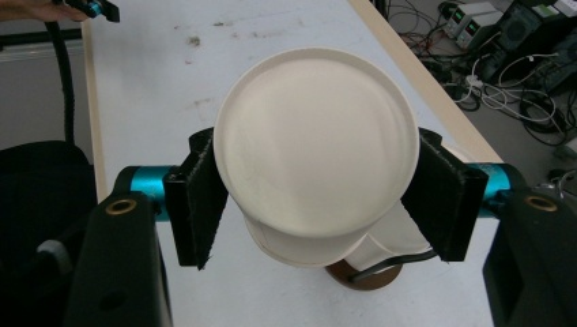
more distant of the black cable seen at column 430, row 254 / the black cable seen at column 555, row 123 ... the black cable seen at column 555, row 123
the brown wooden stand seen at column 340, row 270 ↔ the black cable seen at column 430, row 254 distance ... 13 cm
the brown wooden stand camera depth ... 34 cm
